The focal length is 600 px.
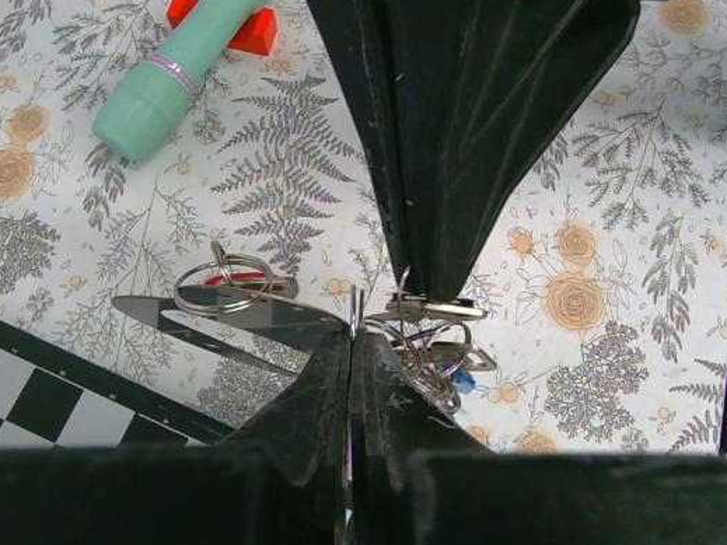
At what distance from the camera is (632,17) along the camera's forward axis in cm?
13.0

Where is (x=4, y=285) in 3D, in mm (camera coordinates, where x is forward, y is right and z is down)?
(410, -245, 9)

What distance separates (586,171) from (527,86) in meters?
0.330

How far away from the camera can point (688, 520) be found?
0.031 metres

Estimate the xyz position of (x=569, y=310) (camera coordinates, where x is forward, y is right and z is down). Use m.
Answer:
(0.409, 0.140, 0.026)

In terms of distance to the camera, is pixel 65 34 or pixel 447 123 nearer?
pixel 447 123

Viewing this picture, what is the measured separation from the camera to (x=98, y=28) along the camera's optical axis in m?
0.465

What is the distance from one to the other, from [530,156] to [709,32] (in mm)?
437

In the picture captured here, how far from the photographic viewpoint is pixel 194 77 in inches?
16.66

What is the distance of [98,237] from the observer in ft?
1.378

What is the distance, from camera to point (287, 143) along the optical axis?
1.444 ft

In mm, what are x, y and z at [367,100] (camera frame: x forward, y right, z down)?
(119, 1, -34)

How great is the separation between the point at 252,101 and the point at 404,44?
366 mm

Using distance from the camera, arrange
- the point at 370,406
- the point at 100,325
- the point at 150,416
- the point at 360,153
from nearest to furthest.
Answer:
the point at 370,406 < the point at 150,416 < the point at 100,325 < the point at 360,153

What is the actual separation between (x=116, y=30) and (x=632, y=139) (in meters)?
0.402

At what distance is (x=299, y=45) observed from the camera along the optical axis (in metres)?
0.462

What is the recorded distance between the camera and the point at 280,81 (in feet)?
1.489

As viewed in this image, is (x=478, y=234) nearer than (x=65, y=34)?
Yes

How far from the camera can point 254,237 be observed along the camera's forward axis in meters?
0.421

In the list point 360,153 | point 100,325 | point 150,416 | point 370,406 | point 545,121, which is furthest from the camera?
point 360,153

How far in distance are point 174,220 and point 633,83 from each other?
1.176 feet

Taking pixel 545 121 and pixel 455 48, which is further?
pixel 545 121

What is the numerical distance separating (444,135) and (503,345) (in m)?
0.309
